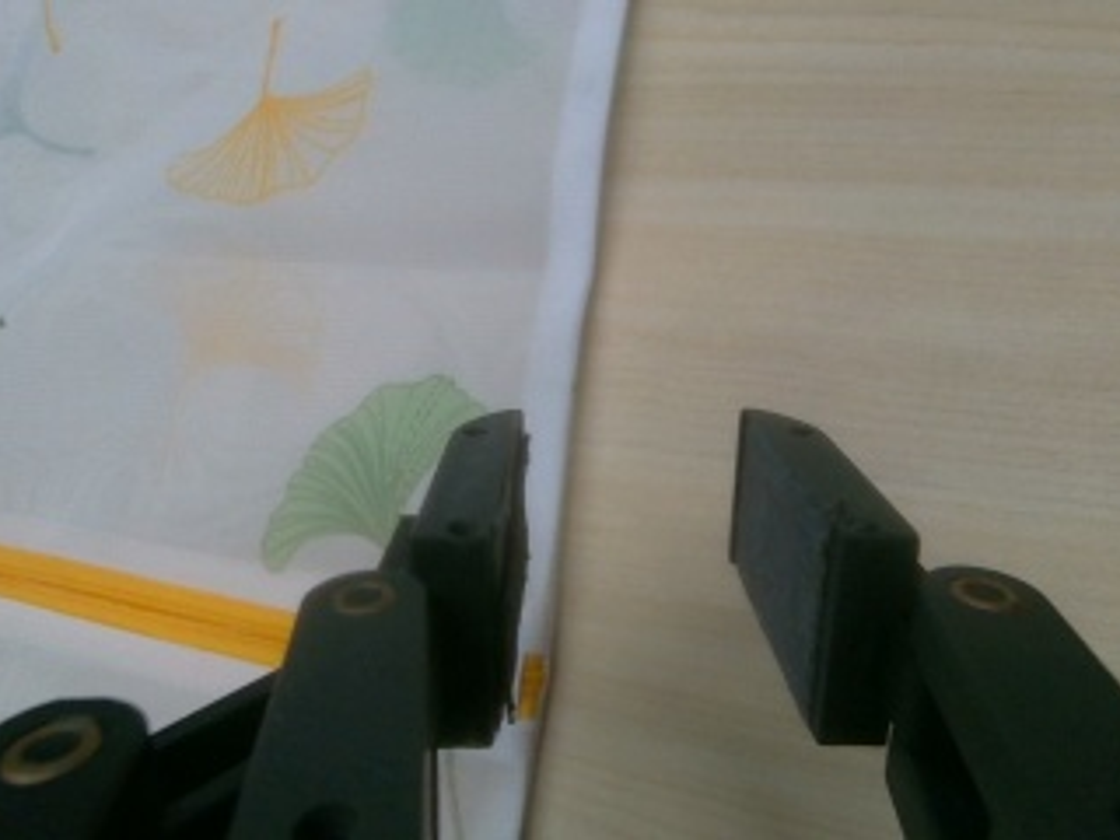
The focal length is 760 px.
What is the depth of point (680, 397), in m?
0.15
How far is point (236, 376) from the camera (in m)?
0.19
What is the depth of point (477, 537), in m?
0.07
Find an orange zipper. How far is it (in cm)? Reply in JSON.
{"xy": [47, 586], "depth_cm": 19.6}
